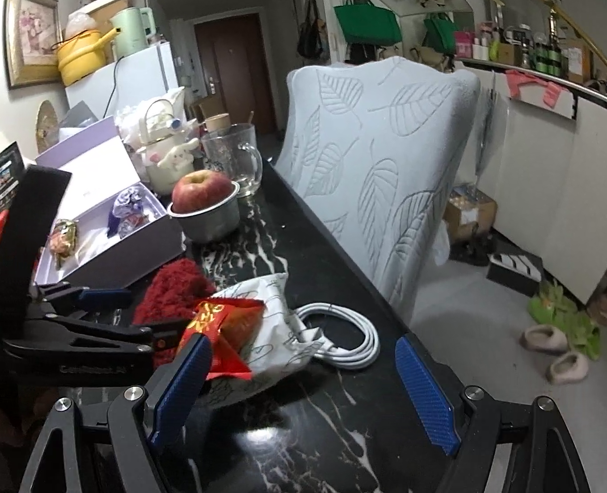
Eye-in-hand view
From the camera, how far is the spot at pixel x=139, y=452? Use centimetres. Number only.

4.4

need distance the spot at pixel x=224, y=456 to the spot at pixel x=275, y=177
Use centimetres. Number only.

43.5

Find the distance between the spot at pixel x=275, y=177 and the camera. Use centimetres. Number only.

48.4

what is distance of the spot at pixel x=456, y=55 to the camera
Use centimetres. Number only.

111.8

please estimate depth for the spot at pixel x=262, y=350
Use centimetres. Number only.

16.1

